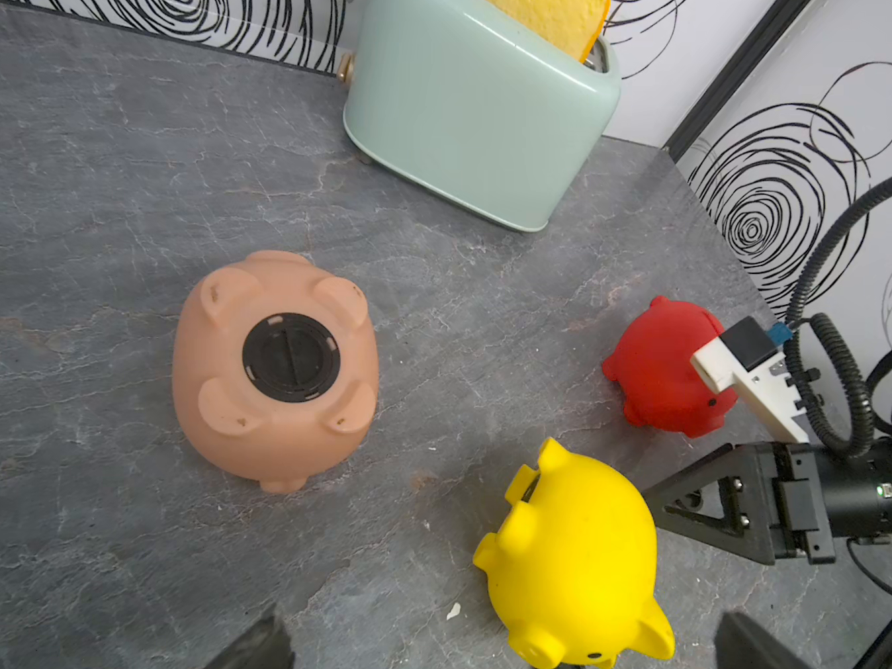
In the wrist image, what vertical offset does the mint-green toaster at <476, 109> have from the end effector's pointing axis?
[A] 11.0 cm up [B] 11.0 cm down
A
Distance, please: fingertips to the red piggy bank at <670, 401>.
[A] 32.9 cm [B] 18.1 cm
A
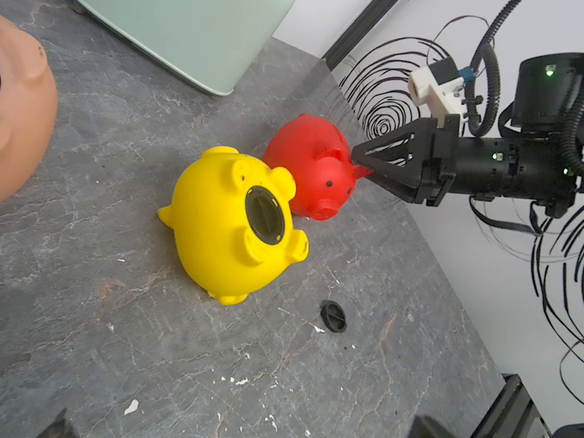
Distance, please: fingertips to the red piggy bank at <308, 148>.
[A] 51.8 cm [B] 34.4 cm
B
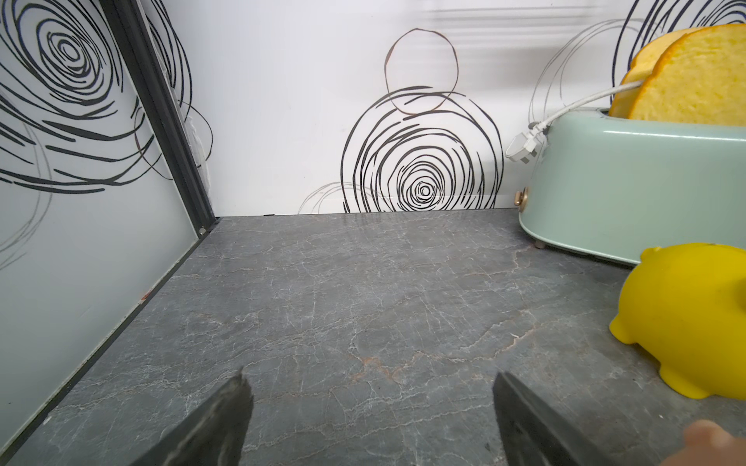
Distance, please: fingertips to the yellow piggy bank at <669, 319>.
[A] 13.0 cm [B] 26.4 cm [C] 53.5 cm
B
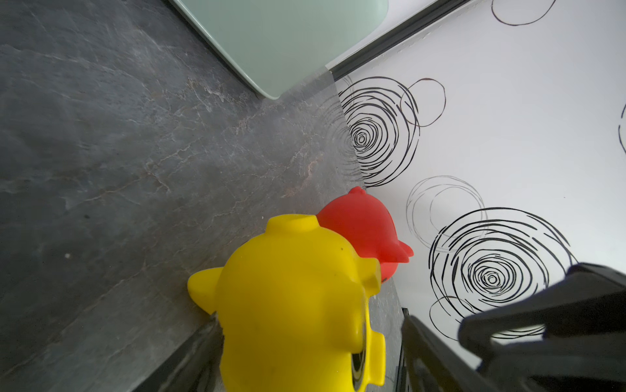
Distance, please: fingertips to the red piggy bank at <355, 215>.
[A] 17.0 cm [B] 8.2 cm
A
